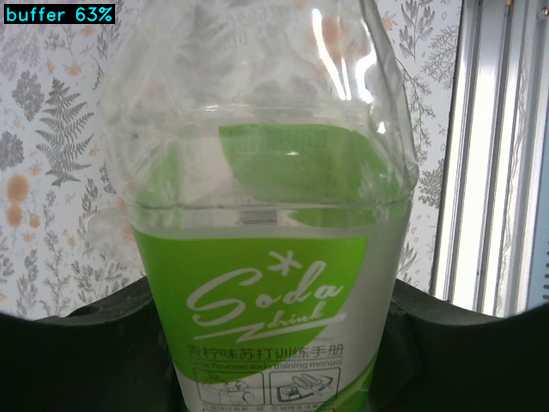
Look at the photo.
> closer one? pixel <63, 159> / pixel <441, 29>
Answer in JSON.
{"result": "pixel <441, 29>"}
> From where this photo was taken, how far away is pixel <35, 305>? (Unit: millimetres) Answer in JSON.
{"result_mm": 479}
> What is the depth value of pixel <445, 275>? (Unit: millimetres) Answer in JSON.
{"result_mm": 362}
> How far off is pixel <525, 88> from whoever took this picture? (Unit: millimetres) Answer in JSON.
{"result_mm": 351}
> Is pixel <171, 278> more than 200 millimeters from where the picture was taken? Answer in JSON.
{"result": false}
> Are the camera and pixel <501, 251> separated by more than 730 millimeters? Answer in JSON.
{"result": false}
